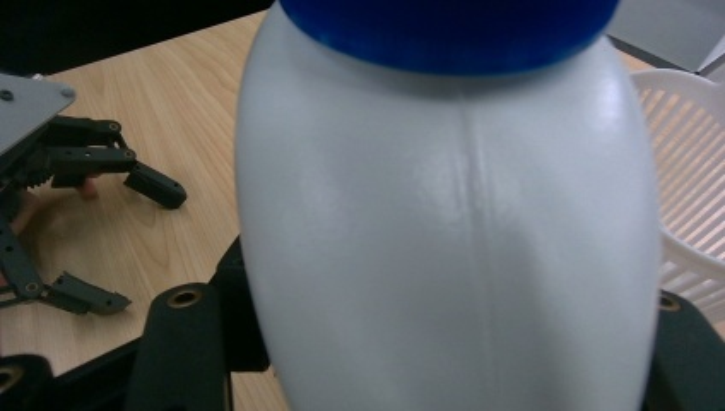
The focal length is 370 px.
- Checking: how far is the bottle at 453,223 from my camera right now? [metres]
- ~0.057 m
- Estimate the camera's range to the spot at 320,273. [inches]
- ~2.3 in
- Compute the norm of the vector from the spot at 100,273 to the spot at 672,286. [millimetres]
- ~341 mm
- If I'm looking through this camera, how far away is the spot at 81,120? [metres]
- ~0.237 m
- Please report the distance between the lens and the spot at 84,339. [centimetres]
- ~22.4 cm
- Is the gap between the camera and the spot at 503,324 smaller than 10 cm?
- yes
